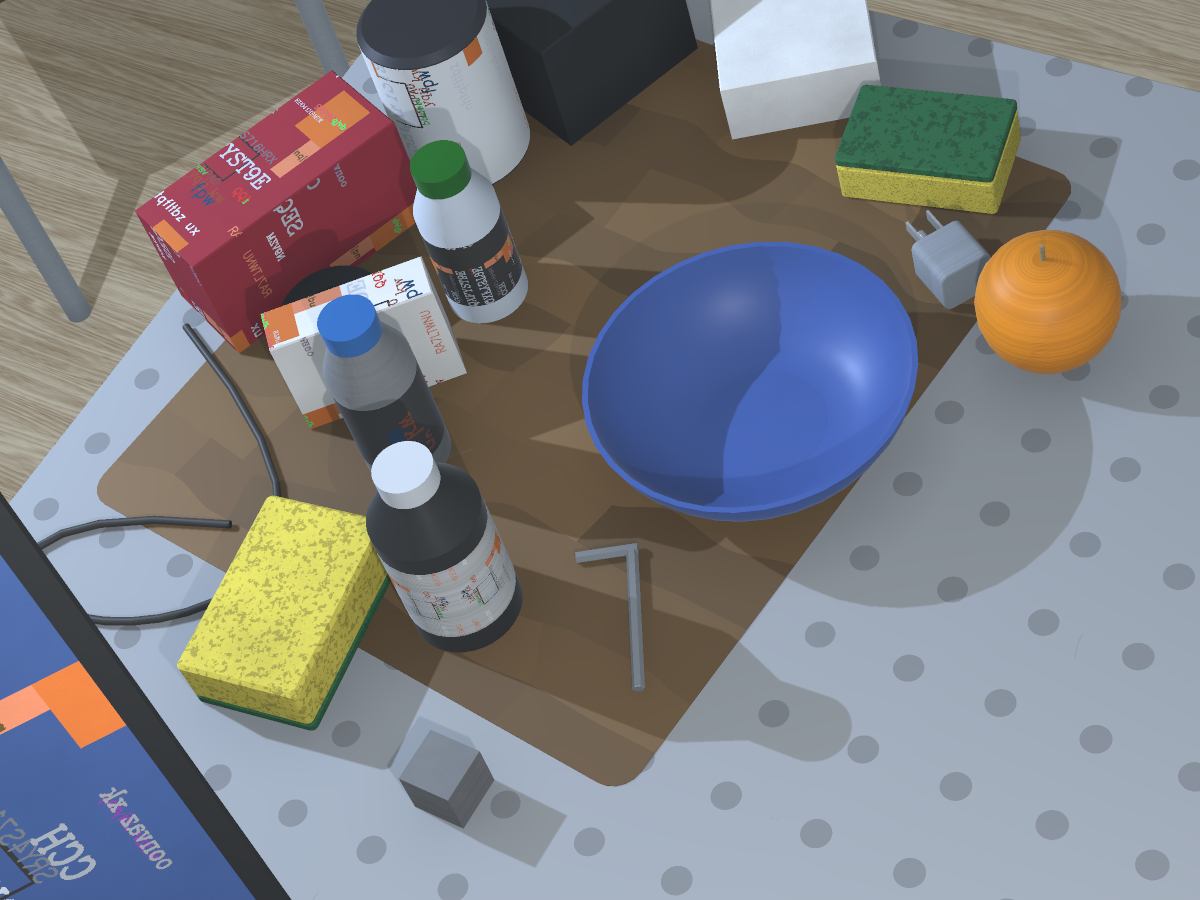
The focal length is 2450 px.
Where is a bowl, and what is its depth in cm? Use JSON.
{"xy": [751, 380], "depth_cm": 128.0}
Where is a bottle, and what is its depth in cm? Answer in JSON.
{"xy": [441, 549], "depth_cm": 115.6}
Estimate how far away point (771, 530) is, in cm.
122.7
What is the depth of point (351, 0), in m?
2.97
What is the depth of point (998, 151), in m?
1.30
